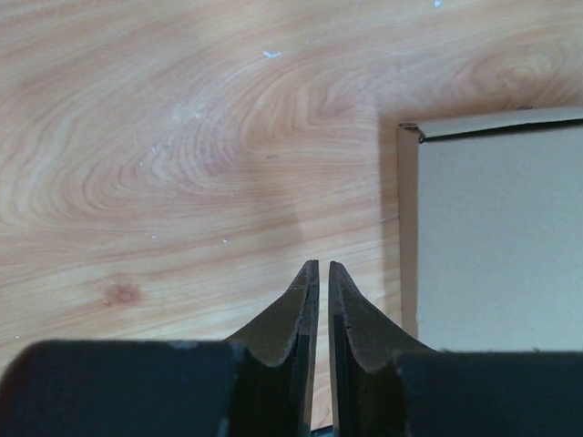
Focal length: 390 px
- the depth at point (282,168)? No need to be exact. Spell it out.
- Seventeen centimetres
- Distance of point (492,302) from the lens? No need to be exact. Spell it out.
- Seventeen centimetres
- Point (31,270) — depth? No need to be exact. Spell it out.
- Eighteen centimetres
- How far does point (393,246) lie from the point of view of this shot? No need to be exact. Spell it out.
- Nineteen centimetres
- how far away is point (551,327) from the camera in this shot
No need to be exact. Spell it out.
- Seventeen centimetres
